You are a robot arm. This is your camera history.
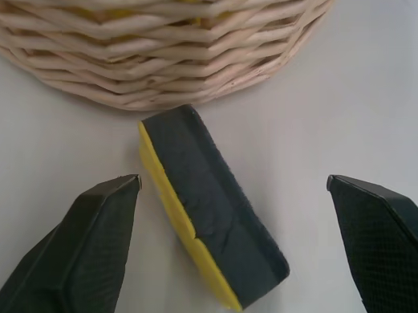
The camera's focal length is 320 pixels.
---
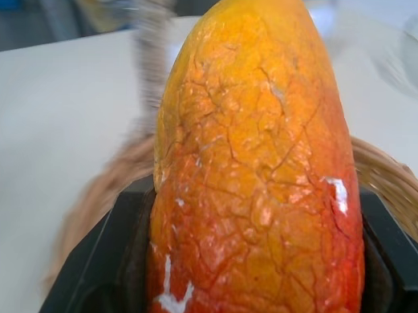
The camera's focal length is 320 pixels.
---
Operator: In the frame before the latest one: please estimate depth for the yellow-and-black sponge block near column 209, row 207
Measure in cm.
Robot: The depth is 11 cm.
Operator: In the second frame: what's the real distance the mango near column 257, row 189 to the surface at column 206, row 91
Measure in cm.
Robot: About 2 cm.
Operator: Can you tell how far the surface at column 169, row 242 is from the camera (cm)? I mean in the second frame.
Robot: 6 cm.
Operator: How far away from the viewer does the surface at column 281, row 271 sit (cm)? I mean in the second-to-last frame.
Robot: Roughly 11 cm from the viewpoint.
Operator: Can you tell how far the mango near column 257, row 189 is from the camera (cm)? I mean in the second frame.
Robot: It's 6 cm away.
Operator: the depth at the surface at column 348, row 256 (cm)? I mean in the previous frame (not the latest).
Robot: Its depth is about 9 cm.
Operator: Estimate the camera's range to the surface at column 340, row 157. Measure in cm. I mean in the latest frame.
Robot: It's about 6 cm away.
